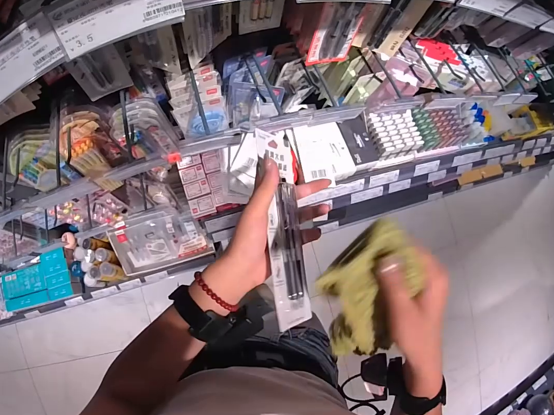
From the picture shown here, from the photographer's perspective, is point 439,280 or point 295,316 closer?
point 439,280

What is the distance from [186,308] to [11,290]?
1158mm

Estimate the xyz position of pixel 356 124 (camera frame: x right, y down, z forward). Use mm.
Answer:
(190, -202, 732)

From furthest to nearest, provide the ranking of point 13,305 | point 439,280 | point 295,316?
point 13,305
point 295,316
point 439,280

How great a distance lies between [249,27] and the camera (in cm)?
41.7

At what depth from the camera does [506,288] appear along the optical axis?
1394 millimetres

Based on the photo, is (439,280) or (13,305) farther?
(13,305)

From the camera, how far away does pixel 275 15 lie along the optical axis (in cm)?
40.8

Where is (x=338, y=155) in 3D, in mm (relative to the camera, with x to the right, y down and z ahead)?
(138, -118, 702)

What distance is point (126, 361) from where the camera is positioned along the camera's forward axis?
11.36 inches

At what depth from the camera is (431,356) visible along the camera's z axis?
0.798ft

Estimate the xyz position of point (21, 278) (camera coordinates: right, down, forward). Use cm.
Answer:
(-101.0, 25.1, 93.7)

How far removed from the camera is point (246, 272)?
0.991ft

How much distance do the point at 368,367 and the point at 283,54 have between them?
493mm

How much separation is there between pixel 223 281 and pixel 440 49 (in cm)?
61.0

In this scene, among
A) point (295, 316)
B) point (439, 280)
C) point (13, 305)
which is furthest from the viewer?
point (13, 305)

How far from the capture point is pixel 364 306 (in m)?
0.26

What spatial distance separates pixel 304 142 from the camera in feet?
2.30

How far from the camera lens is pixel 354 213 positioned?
1.26 meters

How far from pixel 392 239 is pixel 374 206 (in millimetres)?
1095

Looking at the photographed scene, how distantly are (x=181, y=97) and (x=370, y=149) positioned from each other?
454 millimetres

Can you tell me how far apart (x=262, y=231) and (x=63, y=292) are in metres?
1.04
